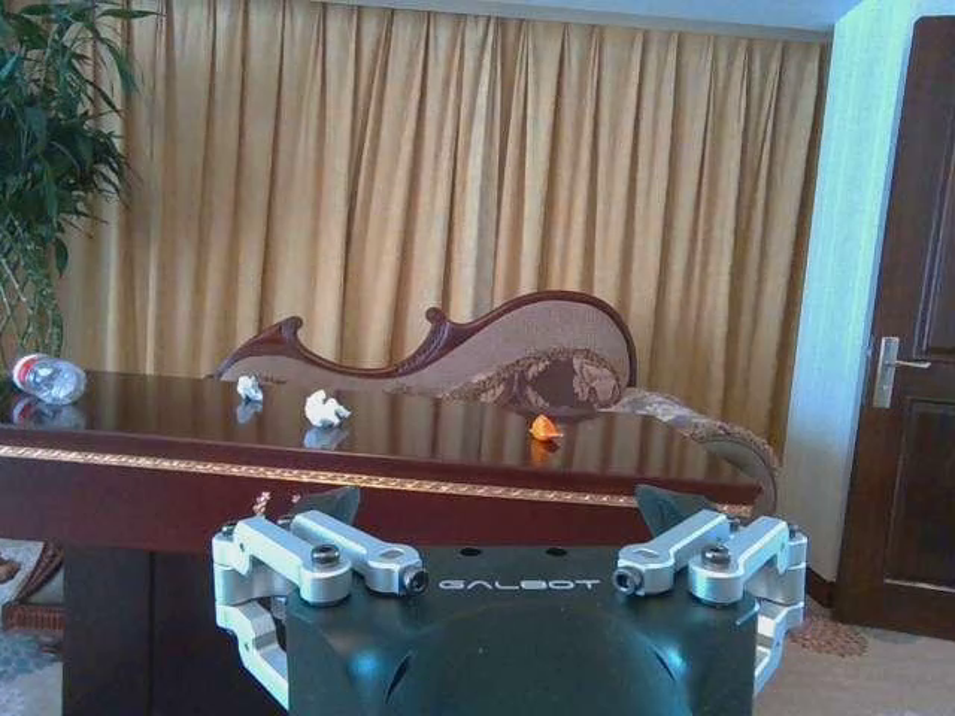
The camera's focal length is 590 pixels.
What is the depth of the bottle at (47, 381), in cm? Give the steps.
Real size ≈ 6.4 cm
Edge pixels: (41, 400), (56, 358)
Apparent size = sqrt((56 - 41)^2 + (400 - 358)^2) = 45 px
Distance from the camera = focal length * real size / apparent size = 590 * 6.4 / 45 = 83.9 cm
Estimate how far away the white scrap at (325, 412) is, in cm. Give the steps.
Real size ≈ 5.5 cm
Edge pixels: (308, 399), (339, 423)
Apparent size = sqrt((339 - 308)^2 + (423 - 399)^2) = 39 px
Distance from the camera = focal length * real size / apparent size = 590 * 5.5 / 39 = 83.2 cm
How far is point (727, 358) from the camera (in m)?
2.868
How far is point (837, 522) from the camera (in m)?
2.070
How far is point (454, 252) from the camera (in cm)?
283.0
